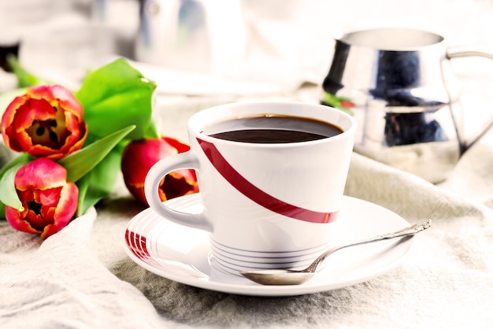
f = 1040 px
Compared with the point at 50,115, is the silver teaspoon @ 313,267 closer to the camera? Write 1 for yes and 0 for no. 1
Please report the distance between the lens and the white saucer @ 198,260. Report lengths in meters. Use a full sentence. The distance from the camera to the white saucer @ 198,260 is 0.560 meters.
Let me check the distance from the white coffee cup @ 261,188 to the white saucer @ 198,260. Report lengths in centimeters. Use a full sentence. The Euclidean distance from the white coffee cup @ 261,188 to the white saucer @ 198,260 measures 6.5 centimeters.
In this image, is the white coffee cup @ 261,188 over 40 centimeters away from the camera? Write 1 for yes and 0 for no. 1
